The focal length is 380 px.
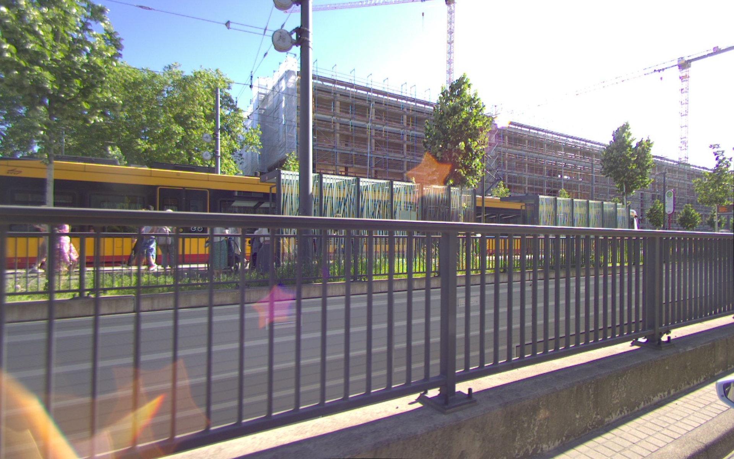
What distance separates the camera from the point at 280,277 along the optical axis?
7571 millimetres

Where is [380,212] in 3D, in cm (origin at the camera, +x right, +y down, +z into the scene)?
(34, -58, 1165)

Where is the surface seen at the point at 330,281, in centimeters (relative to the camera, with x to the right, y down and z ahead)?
(-83, 101, 801)

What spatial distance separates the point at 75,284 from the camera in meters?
7.10

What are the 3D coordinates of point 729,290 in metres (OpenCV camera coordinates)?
(4.23, 0.66, 4.43)

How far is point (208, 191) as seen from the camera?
12.7 meters

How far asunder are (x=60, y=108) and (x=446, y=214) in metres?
10.4

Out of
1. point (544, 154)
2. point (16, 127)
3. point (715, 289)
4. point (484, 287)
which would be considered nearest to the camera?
point (715, 289)

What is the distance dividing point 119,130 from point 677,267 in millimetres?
39488

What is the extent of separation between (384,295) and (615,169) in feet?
45.1

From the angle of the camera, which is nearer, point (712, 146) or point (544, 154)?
point (712, 146)

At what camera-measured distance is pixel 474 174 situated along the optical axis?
11712mm

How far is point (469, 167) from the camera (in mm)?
11786

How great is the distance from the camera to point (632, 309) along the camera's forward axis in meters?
3.24

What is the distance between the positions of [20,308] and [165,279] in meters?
2.52

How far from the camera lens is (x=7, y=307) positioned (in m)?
5.37

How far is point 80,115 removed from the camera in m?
7.11

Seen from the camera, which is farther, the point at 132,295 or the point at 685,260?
the point at 132,295

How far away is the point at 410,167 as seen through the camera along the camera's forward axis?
6165 centimetres

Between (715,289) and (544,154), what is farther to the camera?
(544,154)

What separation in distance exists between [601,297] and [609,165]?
16.6 metres

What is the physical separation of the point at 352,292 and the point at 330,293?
0.51m

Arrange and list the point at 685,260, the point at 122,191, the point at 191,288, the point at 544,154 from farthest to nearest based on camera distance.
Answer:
the point at 544,154 → the point at 122,191 → the point at 191,288 → the point at 685,260
